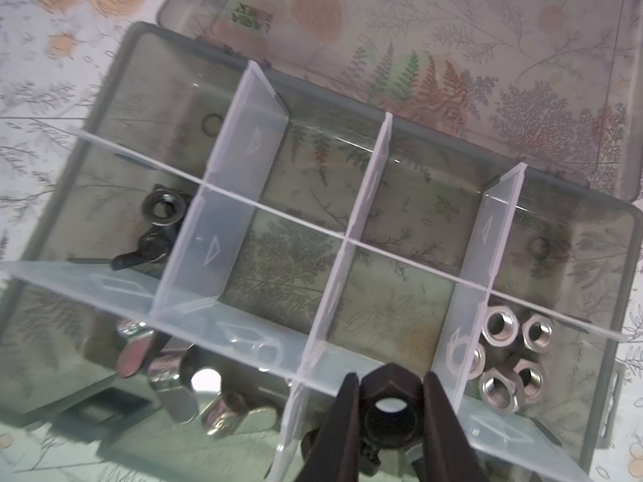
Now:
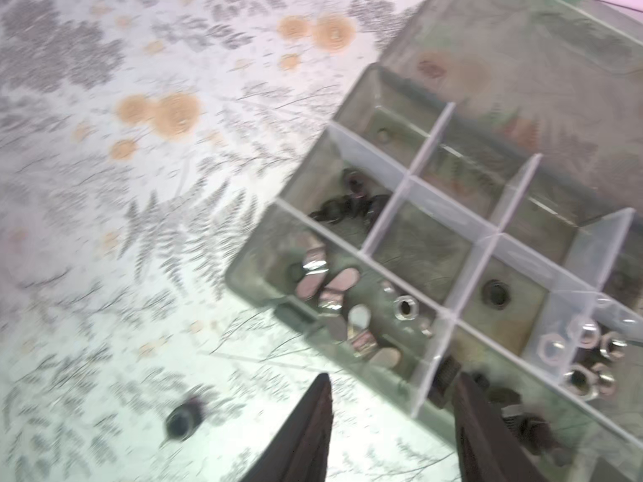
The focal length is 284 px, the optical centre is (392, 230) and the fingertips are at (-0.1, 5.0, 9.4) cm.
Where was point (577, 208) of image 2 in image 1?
[477, 168]
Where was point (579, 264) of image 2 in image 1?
[478, 244]
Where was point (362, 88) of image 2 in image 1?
[142, 65]
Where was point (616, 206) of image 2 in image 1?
[509, 163]
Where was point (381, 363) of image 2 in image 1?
[254, 427]
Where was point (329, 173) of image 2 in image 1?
[143, 194]
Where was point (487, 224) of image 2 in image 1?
[329, 231]
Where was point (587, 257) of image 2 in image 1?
[485, 235]
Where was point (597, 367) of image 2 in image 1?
[520, 366]
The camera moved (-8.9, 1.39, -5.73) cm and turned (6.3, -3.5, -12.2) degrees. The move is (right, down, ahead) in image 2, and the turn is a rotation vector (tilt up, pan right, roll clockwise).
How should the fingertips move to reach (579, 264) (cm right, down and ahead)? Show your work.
Match in image 1: (478, 244)
Lens distortion: small
Without the rotation = (478, 244) rotated by (-6.3, 3.5, 12.2) degrees = (490, 296)
Parallax in x = 490 - 579 = -89 px
Pixels from centre = 490 - 392 = 98 px
Depth = (focal length * move right - pixels from centre * move ahead) / parallax = (284 * (-8.9) - 98 * (-5.73)) / (-89) = (-2527.6 - (-561.54)) / (-89) = -1966.06 / (-89) = 22.1 cm
Right of the camera ≈ 14.6 cm
Down from the camera ≈ 2.5 cm
From the fingertips = (right, down, depth) - fingertips = (14.6, 2.5, 22.1) - (-0.1, 5.0, 9.4) = (14.7, -2.5, 12.7) cm
Between the fingers? no
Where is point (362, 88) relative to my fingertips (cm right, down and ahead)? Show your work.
Match in image 1: (142, 65)
Lens distortion: small
Without the rotation = (142, 65) rotated by (-6.3, 3.5, 12.2) degrees = (217, 69)
Parallax in x = 217 - 362 = -145 px
Pixels from centre = 217 - 392 = -175 px
Depth = (focal length * move right - pixels from centre * move ahead) / parallax = (284 * (-8.9) - (-175) * (-5.73)) / (-145) = (-2527.6 - 1002.75) / (-145) = -3530.35 / (-145) = 24.3 cm
Right of the camera ≈ -2.6 cm
Down from the camera ≈ -11.4 cm
From the fingertips = (right, down, depth) - fingertips = (-2.6, -11.4, 24.3) - (-0.1, 5.0, 9.4) = (-2.5, -16.4, 14.9) cm
Between the fingers? no
